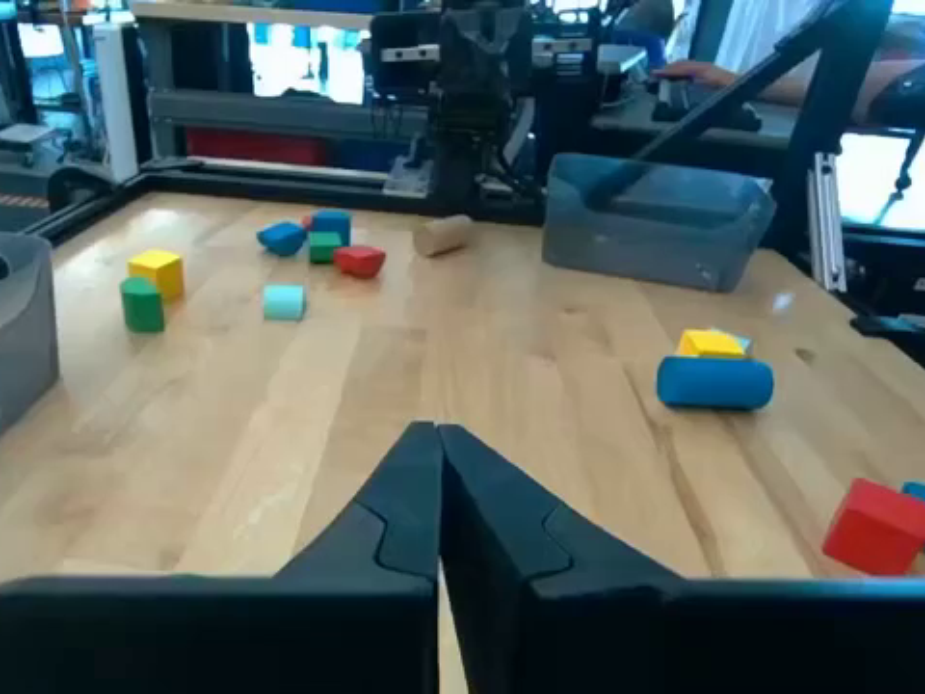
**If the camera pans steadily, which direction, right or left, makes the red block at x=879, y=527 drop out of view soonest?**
left

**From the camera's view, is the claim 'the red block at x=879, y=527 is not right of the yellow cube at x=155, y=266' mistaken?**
yes

